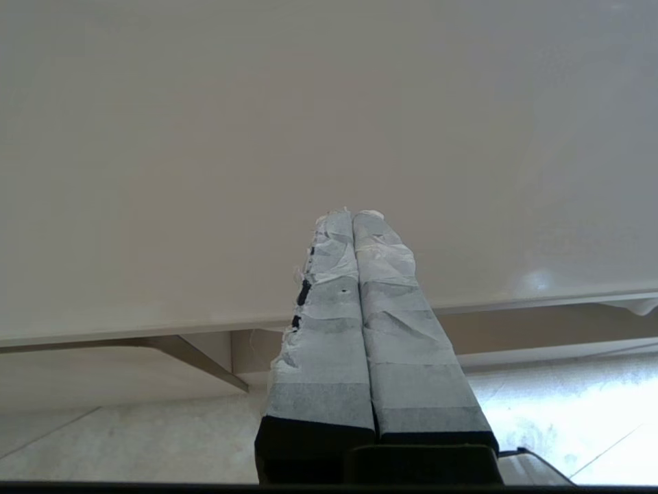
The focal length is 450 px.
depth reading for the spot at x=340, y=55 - 0.267 meters
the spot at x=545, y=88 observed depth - 0.279 meters
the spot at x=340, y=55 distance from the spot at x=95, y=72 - 0.141 meters
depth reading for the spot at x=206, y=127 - 0.252 meters
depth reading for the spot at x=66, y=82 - 0.246 meters
